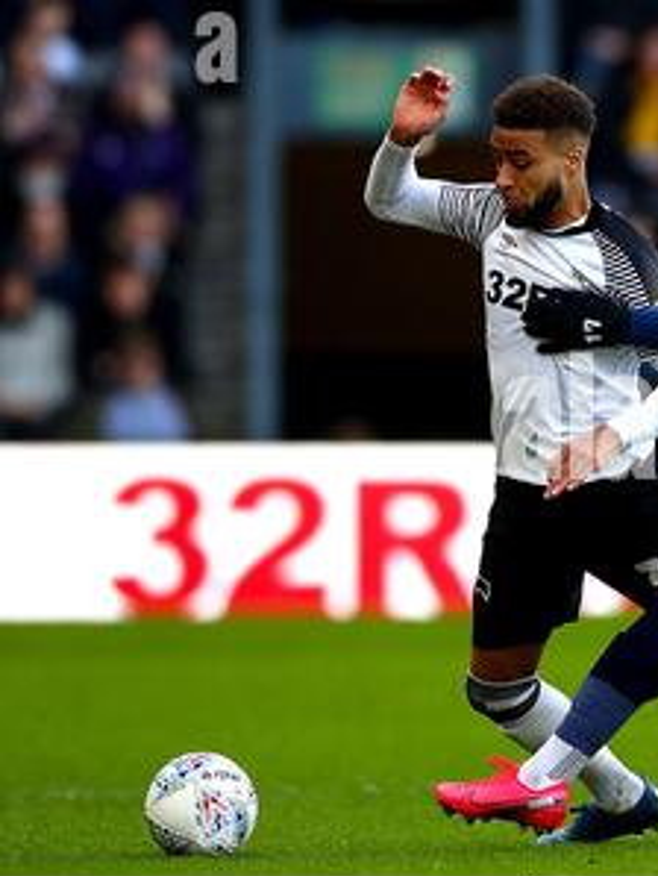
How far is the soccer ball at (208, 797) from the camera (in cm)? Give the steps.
Opposite edges: (143, 803), (259, 803)
Actual span ~ 30.0 cm
Span in the image = 259 - 143 = 116 px
Focal length ~ 3480 px
Distance = focal length * actual span / span in the image = 3480 * 30.0 / 116 = 900.0 cm
